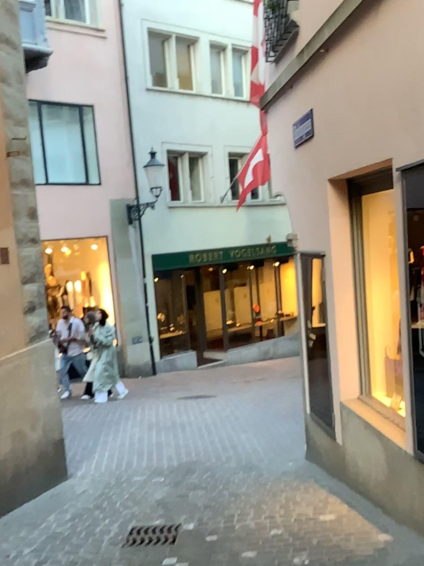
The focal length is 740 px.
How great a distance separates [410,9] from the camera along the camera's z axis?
3.96 meters

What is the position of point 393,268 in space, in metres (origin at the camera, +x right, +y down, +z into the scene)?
(1.07, -0.08, 4.42)

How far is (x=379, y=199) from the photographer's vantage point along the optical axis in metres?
4.83

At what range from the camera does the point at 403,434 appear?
4523 mm

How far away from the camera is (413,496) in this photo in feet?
14.6

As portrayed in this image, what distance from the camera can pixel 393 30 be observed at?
13.9ft

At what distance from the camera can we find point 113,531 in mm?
4847

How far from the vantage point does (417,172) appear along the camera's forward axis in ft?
13.8

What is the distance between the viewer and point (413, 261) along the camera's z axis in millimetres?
4273

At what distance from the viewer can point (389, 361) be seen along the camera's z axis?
15.1ft

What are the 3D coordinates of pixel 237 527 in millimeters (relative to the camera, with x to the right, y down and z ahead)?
(170, 1587, 4718)

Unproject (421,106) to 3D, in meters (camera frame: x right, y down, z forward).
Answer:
(1.06, -0.89, 3.85)
